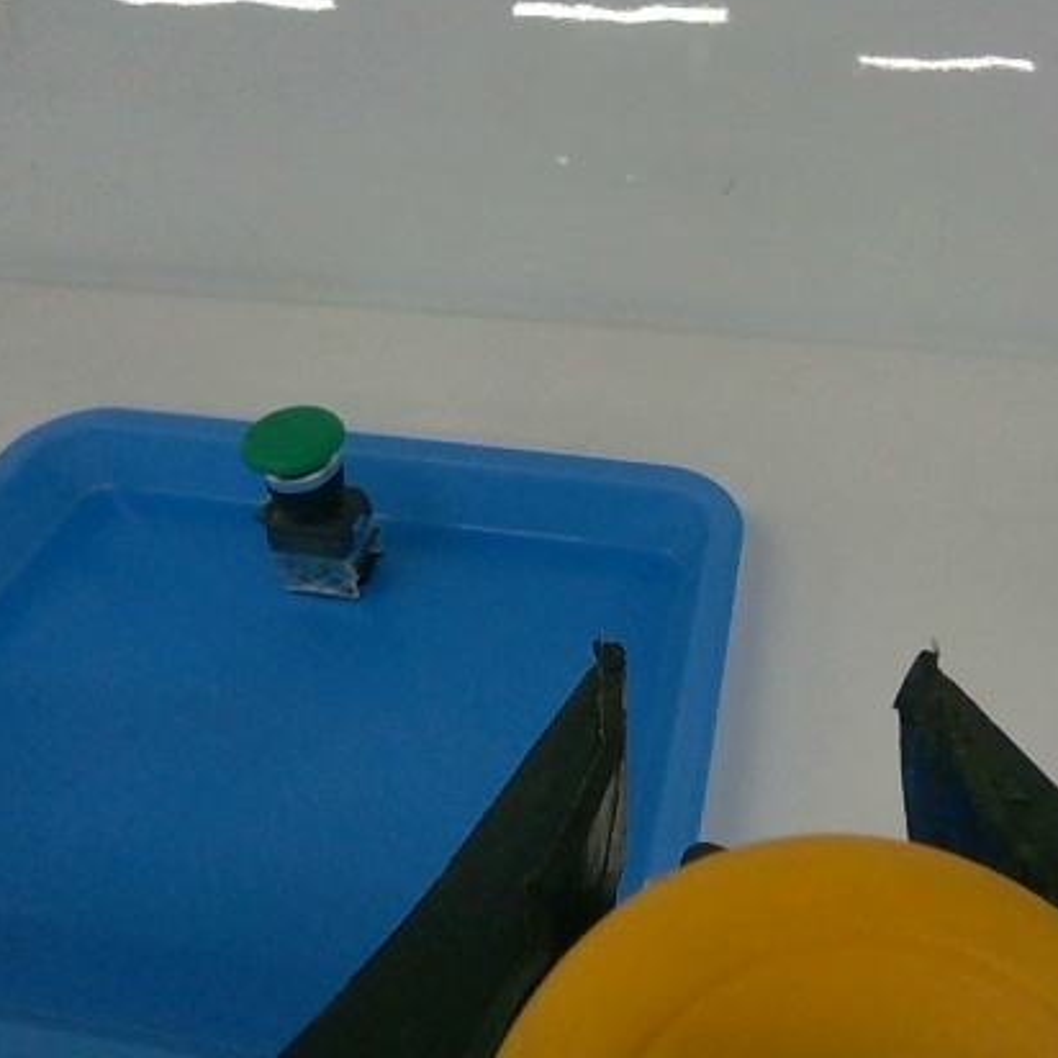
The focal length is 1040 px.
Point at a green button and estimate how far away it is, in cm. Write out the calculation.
Location: (291, 442)
Edges: (245, 442), (342, 442)
Size in pixels = 342 - 245 = 97 px
Actual size ≈ 3.6 cm
Depth = focal length × actual size / size in pixels = 1040 × 3.6 / 97 = 38.6 cm
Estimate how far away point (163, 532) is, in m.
0.449
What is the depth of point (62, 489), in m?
0.460
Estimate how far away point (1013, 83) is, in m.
0.516
